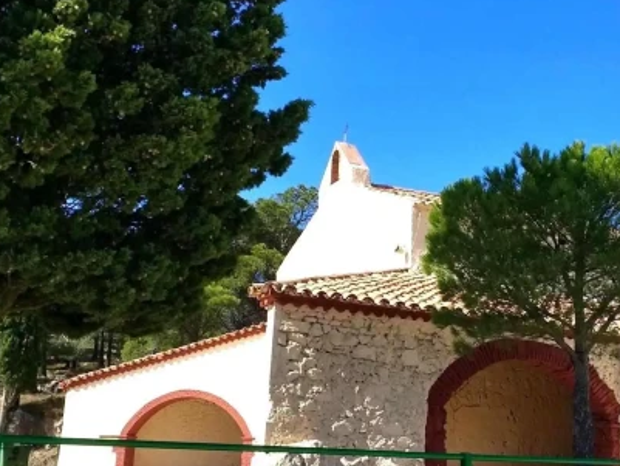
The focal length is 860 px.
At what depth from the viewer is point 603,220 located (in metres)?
8.78

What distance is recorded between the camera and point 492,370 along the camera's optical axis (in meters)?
16.3

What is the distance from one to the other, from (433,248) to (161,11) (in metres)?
4.22

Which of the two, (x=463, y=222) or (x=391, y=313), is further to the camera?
(x=391, y=313)

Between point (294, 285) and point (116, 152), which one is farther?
point (294, 285)

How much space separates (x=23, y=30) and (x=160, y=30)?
117 cm

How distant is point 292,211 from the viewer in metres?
35.2

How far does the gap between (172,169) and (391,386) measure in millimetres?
6566

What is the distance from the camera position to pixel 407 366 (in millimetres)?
12507

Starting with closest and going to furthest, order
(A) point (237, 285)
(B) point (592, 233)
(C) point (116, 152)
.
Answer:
1. (C) point (116, 152)
2. (B) point (592, 233)
3. (A) point (237, 285)

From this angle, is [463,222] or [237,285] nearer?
[463,222]

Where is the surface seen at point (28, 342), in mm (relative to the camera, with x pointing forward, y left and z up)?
(26889, 8429, -3305)

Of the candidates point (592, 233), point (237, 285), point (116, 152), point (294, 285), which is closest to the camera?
point (116, 152)

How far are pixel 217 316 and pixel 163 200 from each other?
66.8 ft

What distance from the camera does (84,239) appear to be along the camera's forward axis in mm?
7025

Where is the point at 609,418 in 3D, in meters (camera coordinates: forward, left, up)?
(13.28, -4.72, -2.93)

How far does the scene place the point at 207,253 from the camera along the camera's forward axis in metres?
7.68

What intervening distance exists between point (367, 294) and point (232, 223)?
451cm

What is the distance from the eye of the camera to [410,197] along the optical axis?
16.9 meters

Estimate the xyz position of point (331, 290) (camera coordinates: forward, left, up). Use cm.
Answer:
(1237, -31, -82)

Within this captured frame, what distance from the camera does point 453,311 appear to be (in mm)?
9950

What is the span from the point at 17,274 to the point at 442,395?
291 inches

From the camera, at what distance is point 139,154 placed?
21.9 feet
